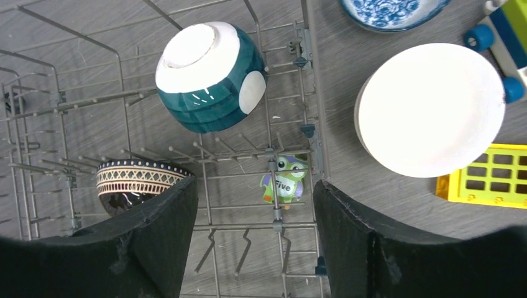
Operator: How far apart are the yellow block seen at 487,174 and the dark patterned bowl seen at 140,182 in real space, point to point?
1: 358 mm 2: 207 mm 3: 619 mm
Robot: 1
Operator: need width of the teal-and-white bowl seen at 207,74
1: 102 mm 2: 153 mm
Robot: 1
Operator: What is the distance between the teal-and-white bowl seen at 207,74 and the cream bowl seen at 432,108, measured point to point?
1: 196 mm 2: 116 mm 3: 331 mm
Robot: 1
